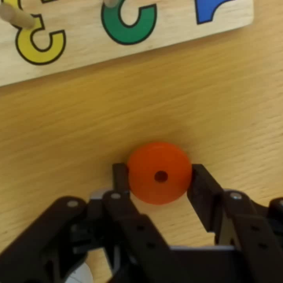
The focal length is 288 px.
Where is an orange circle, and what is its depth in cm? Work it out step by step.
Location: (158, 190)
Edge pixels: (157, 141), (163, 204)
Apparent size = sqrt((163 - 157)^2 + (204 - 141)^2) = 63 px
Real size: about 3.6 cm
Depth = focal length * real size / apparent size = 288 * 3.6 / 63 = 16.5 cm
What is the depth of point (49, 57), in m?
0.14
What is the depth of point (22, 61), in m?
0.14
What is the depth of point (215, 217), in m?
0.13
